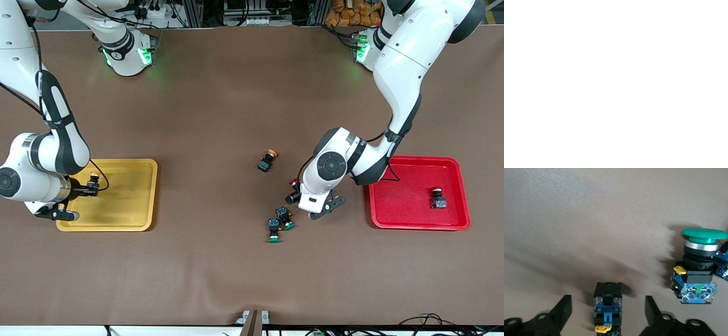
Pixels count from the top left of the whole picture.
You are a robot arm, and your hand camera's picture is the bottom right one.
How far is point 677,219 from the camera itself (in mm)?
150

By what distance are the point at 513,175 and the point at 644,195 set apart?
13.6 cm

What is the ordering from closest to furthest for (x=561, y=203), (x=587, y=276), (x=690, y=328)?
(x=690, y=328)
(x=561, y=203)
(x=587, y=276)

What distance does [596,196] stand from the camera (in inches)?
5.63

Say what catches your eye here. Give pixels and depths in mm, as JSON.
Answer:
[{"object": "red-capped button", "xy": [607, 308], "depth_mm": 137}]

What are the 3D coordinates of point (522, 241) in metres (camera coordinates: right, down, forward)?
(-0.108, -0.013, 0.153)

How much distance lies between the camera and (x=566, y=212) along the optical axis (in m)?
0.15

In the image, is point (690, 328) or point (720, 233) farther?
point (720, 233)

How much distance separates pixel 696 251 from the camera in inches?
5.16

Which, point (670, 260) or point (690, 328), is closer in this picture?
point (690, 328)

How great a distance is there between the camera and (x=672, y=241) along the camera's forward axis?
15.6 cm

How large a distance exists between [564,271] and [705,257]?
0.504ft

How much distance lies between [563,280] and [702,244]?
158 mm

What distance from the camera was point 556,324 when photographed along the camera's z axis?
11.0cm

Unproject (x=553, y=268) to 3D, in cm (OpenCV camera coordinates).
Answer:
(-7.6, 1.9, 16.1)

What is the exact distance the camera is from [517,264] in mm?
159

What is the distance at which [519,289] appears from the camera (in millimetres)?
168

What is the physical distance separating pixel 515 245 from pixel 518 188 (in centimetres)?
6.3
